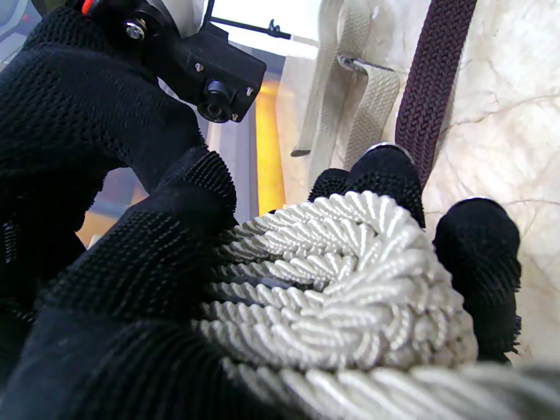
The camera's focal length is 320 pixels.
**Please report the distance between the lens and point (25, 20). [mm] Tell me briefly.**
The distance between the lens and point (25, 20) is 808 mm.

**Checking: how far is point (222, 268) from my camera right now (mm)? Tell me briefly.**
The distance from the camera to point (222, 268) is 81 mm.

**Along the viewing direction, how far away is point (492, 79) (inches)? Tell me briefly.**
Along the camera's viewing axis, point (492, 79) is 7.7 in out.

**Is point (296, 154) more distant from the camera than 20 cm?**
yes

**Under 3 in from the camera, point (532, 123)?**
no

